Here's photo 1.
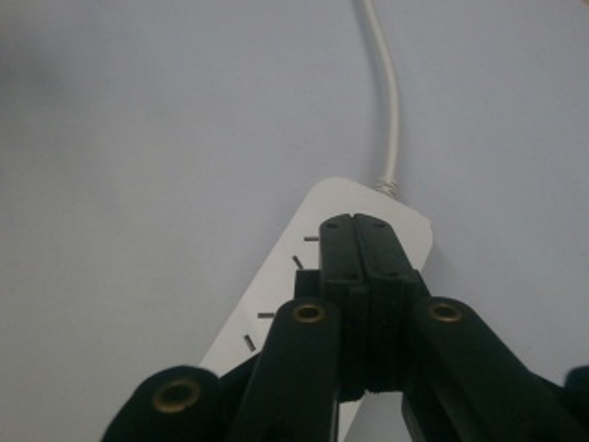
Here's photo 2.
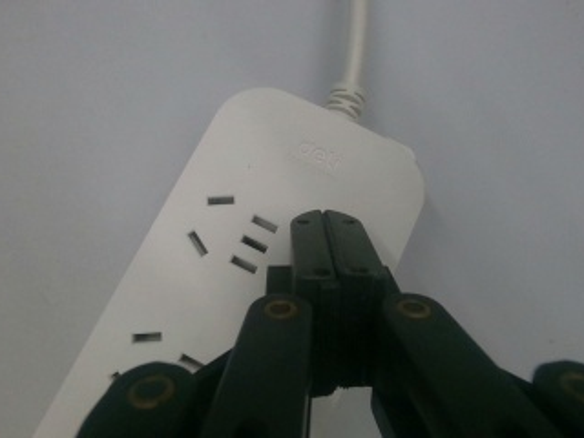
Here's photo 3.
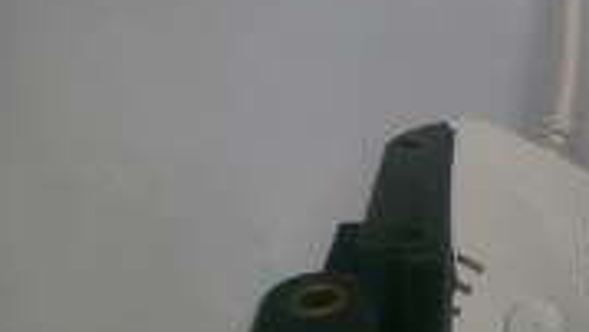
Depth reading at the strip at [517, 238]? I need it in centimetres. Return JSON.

{"estimate_cm": 18.4}

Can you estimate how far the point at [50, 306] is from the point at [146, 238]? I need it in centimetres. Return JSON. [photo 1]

{"estimate_cm": 5.9}

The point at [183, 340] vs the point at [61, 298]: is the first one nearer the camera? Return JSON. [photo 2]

{"estimate": true}

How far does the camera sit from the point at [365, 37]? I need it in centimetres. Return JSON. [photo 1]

{"estimate_cm": 29.6}

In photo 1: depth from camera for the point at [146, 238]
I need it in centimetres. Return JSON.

{"estimate_cm": 22.9}

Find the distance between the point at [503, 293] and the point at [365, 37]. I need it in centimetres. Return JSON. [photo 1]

{"estimate_cm": 20.4}

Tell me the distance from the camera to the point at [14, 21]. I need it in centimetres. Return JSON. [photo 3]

{"estimate_cm": 26.7}

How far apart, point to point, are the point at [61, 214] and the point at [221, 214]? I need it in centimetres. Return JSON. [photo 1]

{"estimate_cm": 9.3}

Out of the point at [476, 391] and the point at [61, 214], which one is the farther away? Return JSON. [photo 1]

{"estimate": "point at [61, 214]"}

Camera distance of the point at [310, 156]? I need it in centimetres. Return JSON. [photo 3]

{"estimate_cm": 23.6}

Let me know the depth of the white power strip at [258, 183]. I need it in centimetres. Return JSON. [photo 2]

{"estimate_cm": 11.6}

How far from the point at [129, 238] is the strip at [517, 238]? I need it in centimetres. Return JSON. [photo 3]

{"estimate_cm": 11.7}

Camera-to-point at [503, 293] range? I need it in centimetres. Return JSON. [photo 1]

{"estimate_cm": 21.4}

